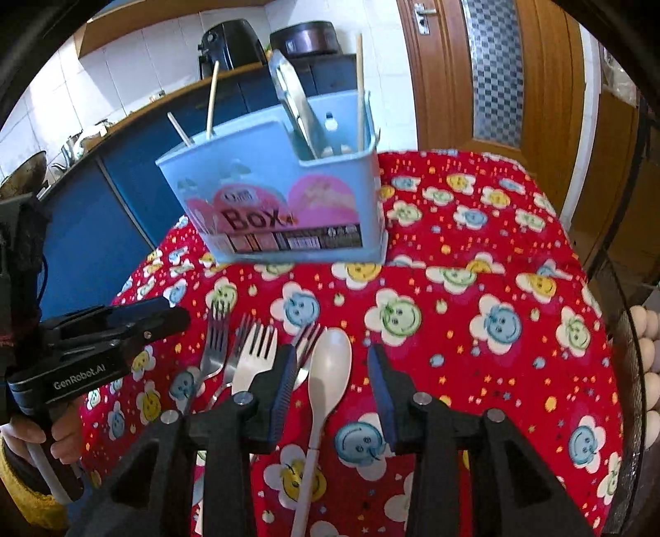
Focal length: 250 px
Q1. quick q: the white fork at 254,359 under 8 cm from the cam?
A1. No.

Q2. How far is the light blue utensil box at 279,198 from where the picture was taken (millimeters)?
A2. About 172 mm.

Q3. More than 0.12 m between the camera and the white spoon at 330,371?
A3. Yes.

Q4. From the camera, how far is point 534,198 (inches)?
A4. About 8.9 in.

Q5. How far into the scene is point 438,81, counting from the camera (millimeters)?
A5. About 811 mm.

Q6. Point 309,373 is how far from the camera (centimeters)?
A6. About 15.6 cm.

